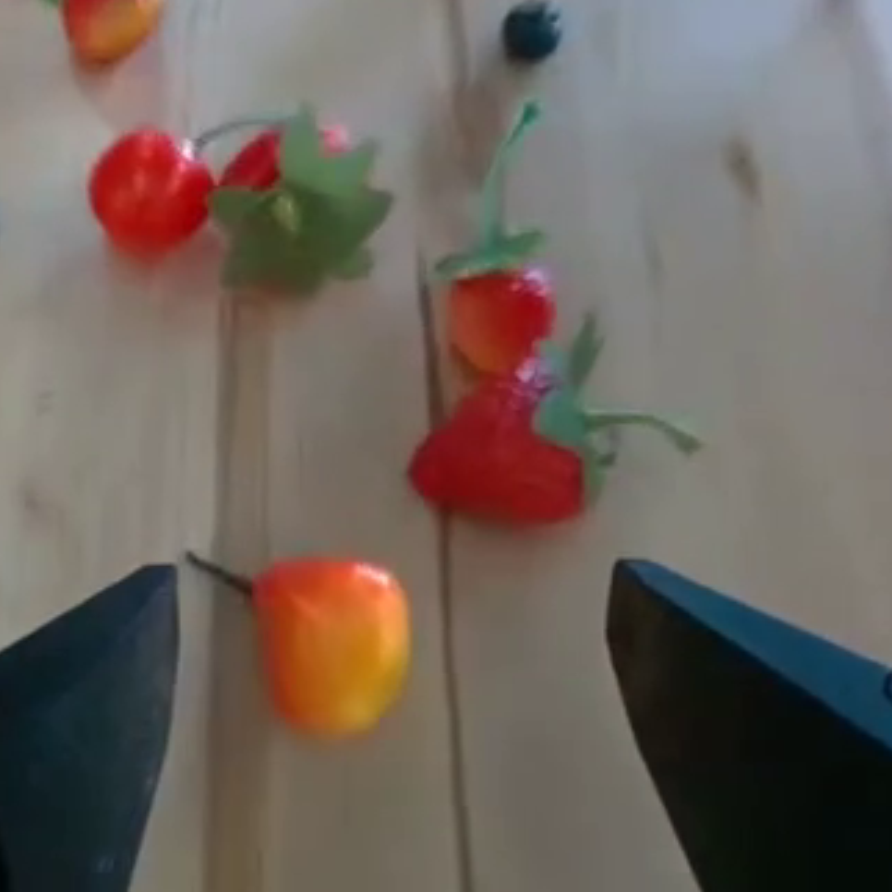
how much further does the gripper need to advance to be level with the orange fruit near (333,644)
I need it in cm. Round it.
About 3 cm.
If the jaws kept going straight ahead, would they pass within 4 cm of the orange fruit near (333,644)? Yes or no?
Yes.
